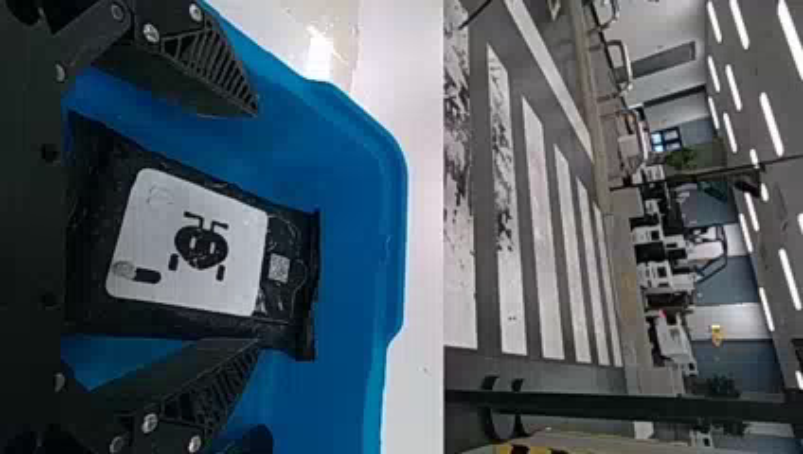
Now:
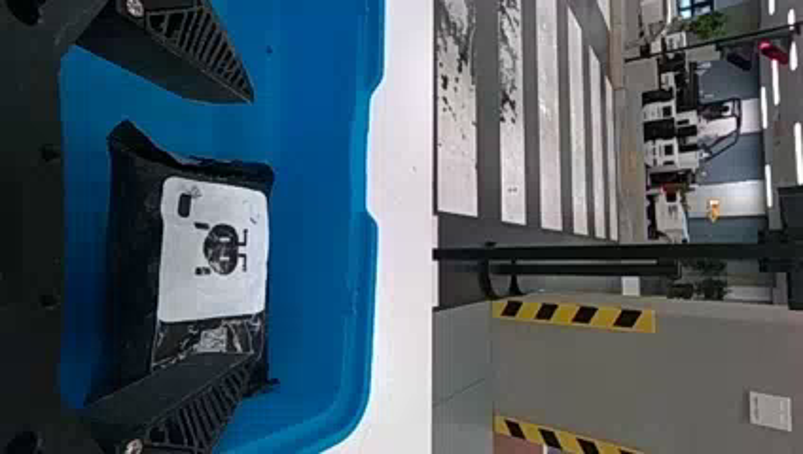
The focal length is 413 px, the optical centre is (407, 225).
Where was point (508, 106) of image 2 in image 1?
[504, 235]
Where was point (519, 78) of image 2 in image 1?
[514, 208]
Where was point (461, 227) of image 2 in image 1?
[461, 362]
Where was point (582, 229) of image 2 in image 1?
[584, 357]
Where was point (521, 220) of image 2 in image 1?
[522, 350]
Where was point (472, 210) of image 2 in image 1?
[472, 343]
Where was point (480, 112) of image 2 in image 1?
[477, 242]
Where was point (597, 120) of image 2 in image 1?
[589, 243]
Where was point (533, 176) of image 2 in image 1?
[531, 303]
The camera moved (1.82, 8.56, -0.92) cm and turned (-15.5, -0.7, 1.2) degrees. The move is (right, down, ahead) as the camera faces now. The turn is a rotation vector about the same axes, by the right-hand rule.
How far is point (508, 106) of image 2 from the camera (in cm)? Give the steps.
In image 1: (504, 235)
Lens distortion: small
Without the rotation = (504, 235) rotated by (15.5, 0.7, -1.2) degrees = (512, 119)
Disparity in y = 119 - 106 = 13 px
Pixels from centre = 119 - 225 = -106 px
Depth = (focal length * move down - pixels from centre * move ahead) / disparity = (413 * 8.56 - (-106) * (-0.92)) / 13 = (3535.28 - 97.52) / 13 = 3437.76 / 13 = 264.4 cm
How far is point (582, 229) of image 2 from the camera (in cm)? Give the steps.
In image 1: (584, 357)
Lens distortion: small
Without the rotation = (584, 357) rotated by (15.5, 0.7, -1.2) degrees = (583, 238)
Disparity in y = 238 - 229 = 9 px, too small to triangulate
Depth ≈ 400.9 cm
